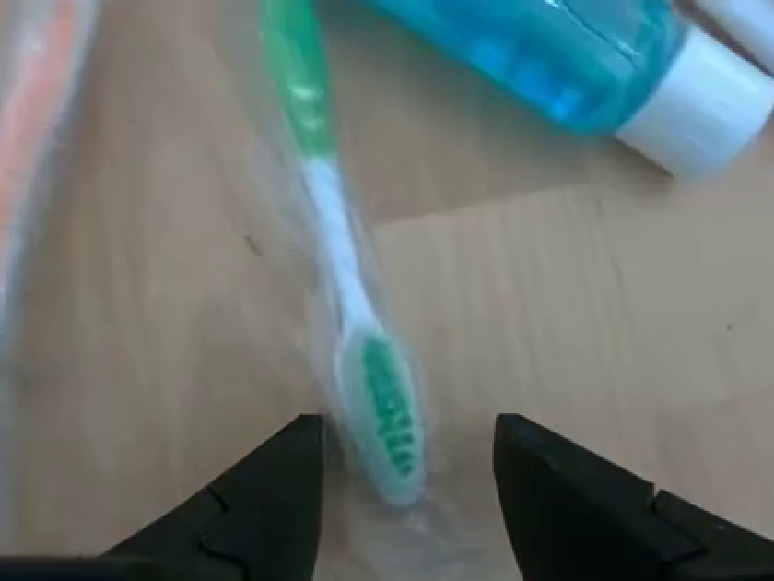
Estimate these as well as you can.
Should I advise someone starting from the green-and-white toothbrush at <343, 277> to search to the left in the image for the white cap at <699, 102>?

no

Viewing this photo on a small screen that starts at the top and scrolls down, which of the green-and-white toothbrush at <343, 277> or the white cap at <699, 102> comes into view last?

the green-and-white toothbrush

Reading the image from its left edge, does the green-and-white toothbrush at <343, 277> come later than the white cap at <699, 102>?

no

